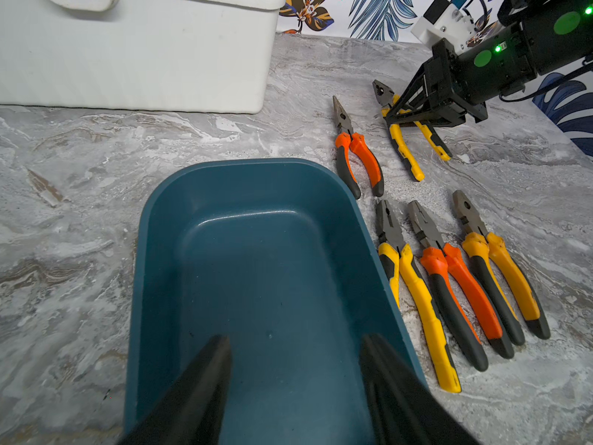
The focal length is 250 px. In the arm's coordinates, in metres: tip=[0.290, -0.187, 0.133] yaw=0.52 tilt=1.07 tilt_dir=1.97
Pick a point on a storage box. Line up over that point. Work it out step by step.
Storage box: at (146, 54)
Going straight down, the gripper lands at: (262, 368)
Gap right in the picture ~ -0.136 m
Gap up in the picture ~ 0.235 m
Picture right, in the arm's axes = (cos(yaw), sin(yaw)) = (cos(0.52), sin(0.52)) = (0.868, 0.497)
Picture up, in the arm's axes = (-sin(yaw), cos(yaw)) = (-0.497, 0.868)
Move = gap right * picture right + gap up * picture up = -0.136 * (0.868, 0.497) + 0.235 * (-0.497, 0.868) = (-0.235, 0.136) m
Goal = tip + move = (0.290, -0.187) + (-0.235, 0.136) = (0.055, -0.051) m
Length of the move = sqrt((-0.235)**2 + 0.136**2) = 0.272 m
Lined up before the move (within 0.02 m)? 0.272 >= 0.02, so no
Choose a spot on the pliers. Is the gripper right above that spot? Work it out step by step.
Pliers: at (349, 141)
Going straight down, the gripper lands at: (262, 368)
Gap right in the picture ~ 0.094 m
Gap up in the picture ~ 0.240 m
Picture right, in the arm's axes = (cos(yaw), sin(yaw)) = (cos(0.52), sin(0.52)) = (0.868, 0.497)
Picture up, in the arm's axes = (-sin(yaw), cos(yaw)) = (-0.497, 0.868)
Move = gap right * picture right + gap up * picture up = 0.094 * (0.868, 0.497) + 0.240 * (-0.497, 0.868) = (-0.038, 0.255) m
Goal = tip + move = (0.290, -0.187) + (-0.038, 0.255) = (0.252, 0.068) m
Length of the move = sqrt((-0.038)**2 + 0.255**2) = 0.258 m
Lined up (within 0.02 m)? 0.258 >= 0.02, so no
